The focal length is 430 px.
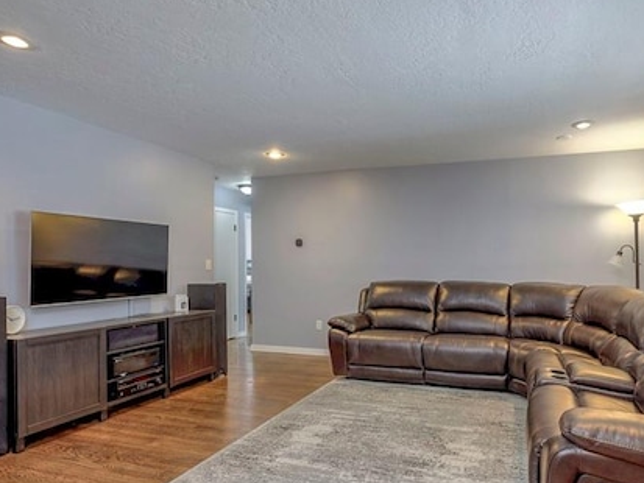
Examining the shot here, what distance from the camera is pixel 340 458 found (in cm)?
256

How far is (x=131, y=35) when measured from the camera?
7.96 ft

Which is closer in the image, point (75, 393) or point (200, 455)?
point (200, 455)

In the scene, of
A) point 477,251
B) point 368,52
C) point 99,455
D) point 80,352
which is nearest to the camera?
point 368,52

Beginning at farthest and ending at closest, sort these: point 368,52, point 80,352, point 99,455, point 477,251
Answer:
point 477,251, point 80,352, point 99,455, point 368,52

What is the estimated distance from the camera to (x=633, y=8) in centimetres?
181

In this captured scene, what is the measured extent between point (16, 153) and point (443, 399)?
3819mm

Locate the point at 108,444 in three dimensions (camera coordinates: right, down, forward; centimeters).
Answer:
(-139, 136, 306)

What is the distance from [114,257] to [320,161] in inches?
91.5

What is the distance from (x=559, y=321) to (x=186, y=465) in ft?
11.0

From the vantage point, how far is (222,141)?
14.3 feet

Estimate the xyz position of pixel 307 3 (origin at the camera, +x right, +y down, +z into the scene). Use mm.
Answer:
(-43, -1064, 2010)

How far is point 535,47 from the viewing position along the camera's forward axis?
2220 millimetres

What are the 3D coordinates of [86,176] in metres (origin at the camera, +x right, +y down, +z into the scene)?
(-1.94, -0.53, 4.03)

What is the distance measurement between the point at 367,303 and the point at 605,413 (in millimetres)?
3494

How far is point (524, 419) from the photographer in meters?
2.95

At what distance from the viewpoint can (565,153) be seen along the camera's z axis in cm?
440

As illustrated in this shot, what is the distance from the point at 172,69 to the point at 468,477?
2934mm

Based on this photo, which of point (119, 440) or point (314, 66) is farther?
point (119, 440)

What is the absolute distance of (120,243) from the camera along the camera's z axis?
4.10m

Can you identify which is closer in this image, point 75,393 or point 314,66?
point 314,66

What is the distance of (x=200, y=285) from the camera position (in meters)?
4.85

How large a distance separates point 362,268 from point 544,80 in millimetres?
3293
